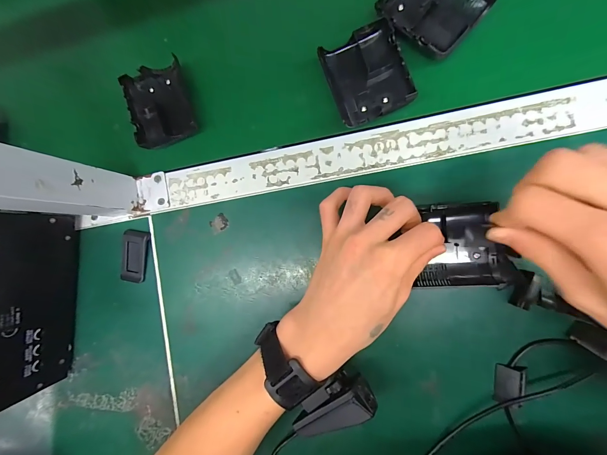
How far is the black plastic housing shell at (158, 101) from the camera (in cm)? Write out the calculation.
Edge pixels: (142, 65), (166, 146)
Physical span ≈ 8.9 cm
Apparent span = √((166 − 142)² + (146 − 65)²) = 84 px
Focal length ≈ 290 px
Distance from the camera = focal length × physical span / apparent span = 290 × 8.9 / 84 = 30.7 cm
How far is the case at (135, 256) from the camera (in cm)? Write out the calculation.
Edge pixels: (137, 230), (130, 282)
Physical span ≈ 5.7 cm
Apparent span = √((137 − 130)² + (282 − 230)²) = 52 px
Distance from the camera = focal length × physical span / apparent span = 290 × 5.7 / 52 = 31.8 cm
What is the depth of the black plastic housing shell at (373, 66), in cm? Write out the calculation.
Edge pixels: (354, 30), (387, 114)
Physical span ≈ 8.3 cm
Apparent span = √((387 − 354)² + (114 − 30)²) = 90 px
Distance from the camera = focal length × physical span / apparent span = 290 × 8.3 / 90 = 26.7 cm
